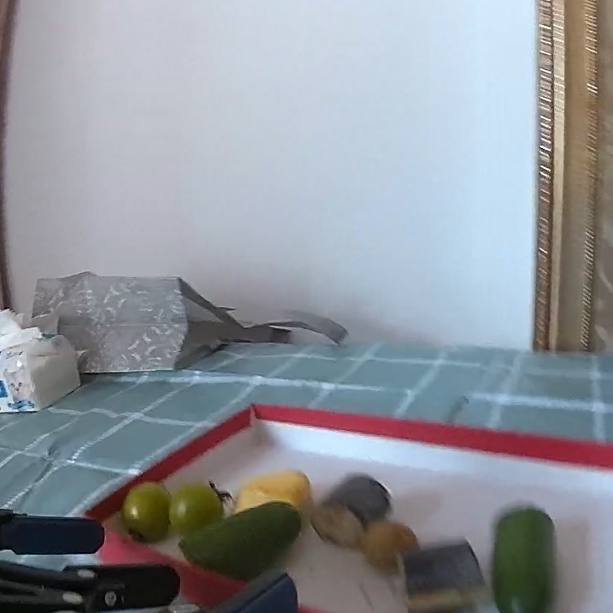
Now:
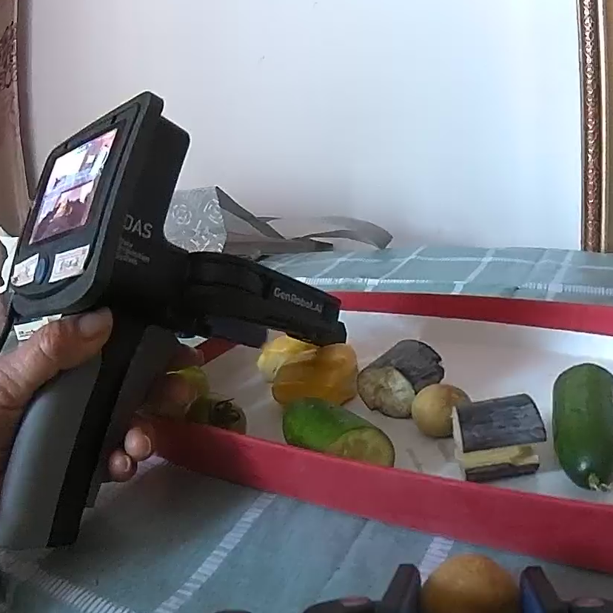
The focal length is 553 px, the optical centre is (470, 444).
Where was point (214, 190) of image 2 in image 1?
[176, 281]
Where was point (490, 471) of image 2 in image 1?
[431, 610]
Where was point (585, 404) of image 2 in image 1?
[520, 550]
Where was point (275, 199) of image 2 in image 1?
[234, 285]
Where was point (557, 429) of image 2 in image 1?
[494, 569]
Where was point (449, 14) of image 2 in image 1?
[412, 103]
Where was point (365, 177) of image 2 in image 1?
[323, 265]
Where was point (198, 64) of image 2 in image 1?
[167, 136]
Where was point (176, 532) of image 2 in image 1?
out of view
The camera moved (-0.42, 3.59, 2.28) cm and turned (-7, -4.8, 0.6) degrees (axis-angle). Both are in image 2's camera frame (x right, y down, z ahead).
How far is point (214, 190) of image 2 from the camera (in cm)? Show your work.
In image 1: (176, 281)
Lens distortion: too large to triangulate
Estimated depth ≈ 54.3 cm
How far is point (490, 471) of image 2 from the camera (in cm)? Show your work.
In image 1: (431, 610)
Lens distortion: too large to triangulate
Estimated depth ≈ 23.4 cm
